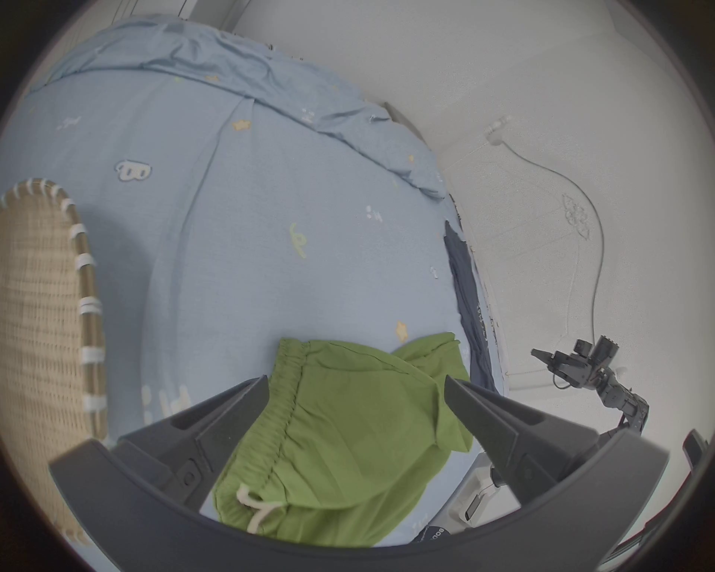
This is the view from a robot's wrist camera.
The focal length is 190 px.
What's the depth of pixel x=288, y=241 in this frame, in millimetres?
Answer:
240 mm
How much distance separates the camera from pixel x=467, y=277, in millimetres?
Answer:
667 mm
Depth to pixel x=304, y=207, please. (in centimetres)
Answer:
27.7 cm
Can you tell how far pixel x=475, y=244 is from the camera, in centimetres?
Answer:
90.6 cm
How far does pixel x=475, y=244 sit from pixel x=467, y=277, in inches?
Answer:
14.4 in
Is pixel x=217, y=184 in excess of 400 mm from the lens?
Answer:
no
